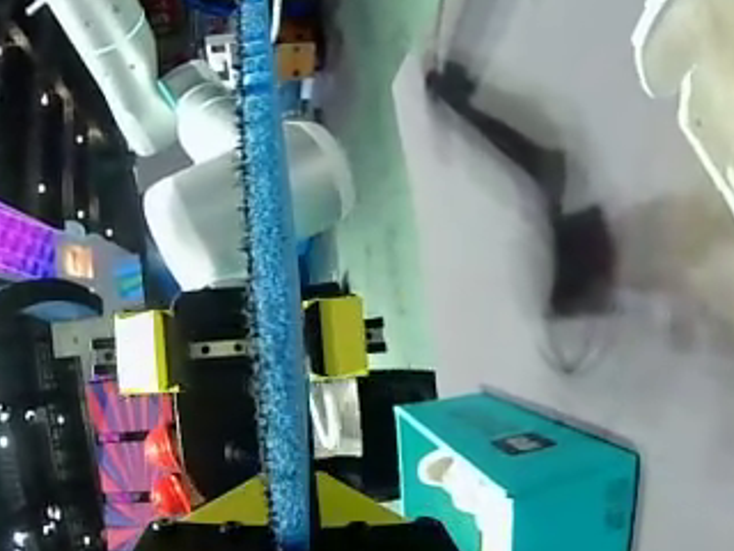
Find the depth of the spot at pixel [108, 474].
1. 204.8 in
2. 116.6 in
1
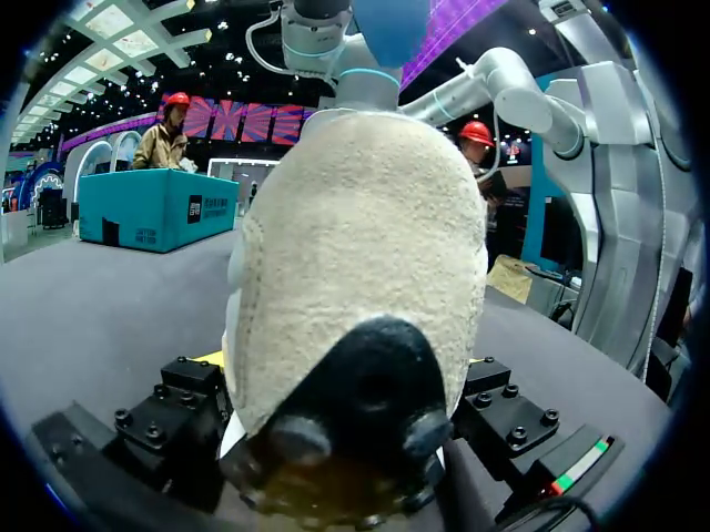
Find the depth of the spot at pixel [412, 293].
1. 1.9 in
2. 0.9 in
1
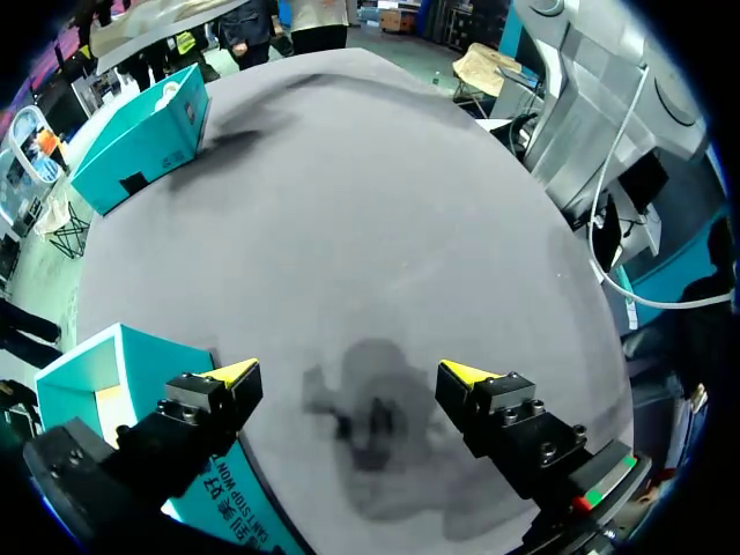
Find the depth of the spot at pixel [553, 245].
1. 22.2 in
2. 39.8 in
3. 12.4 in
3
